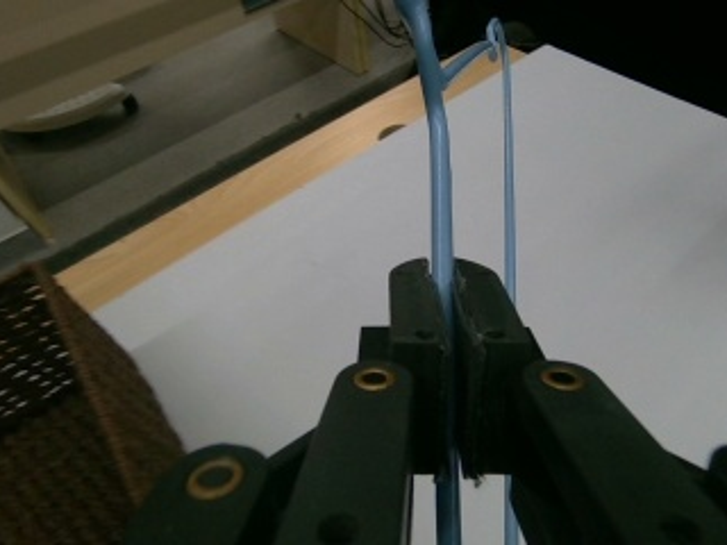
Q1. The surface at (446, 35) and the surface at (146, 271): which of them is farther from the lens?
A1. the surface at (446, 35)

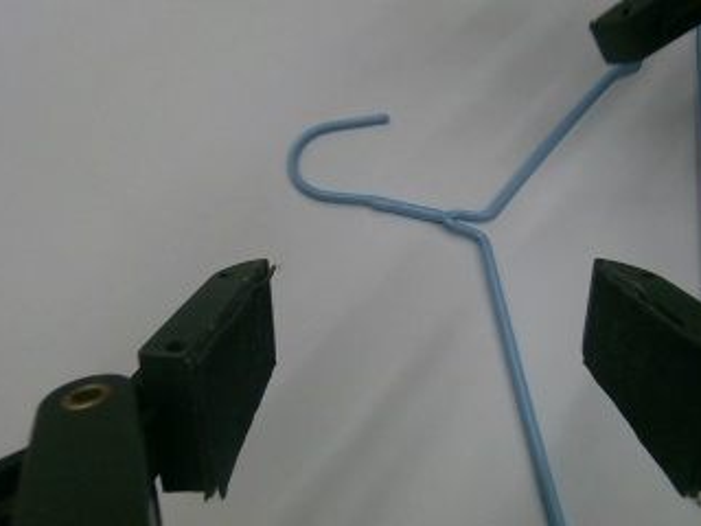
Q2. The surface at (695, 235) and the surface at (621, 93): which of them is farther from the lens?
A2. the surface at (621, 93)

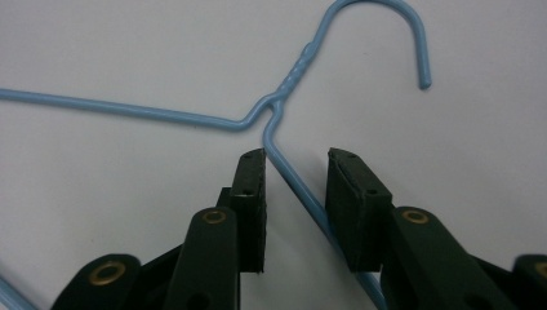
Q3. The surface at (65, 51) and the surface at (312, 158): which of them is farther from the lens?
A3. the surface at (65, 51)

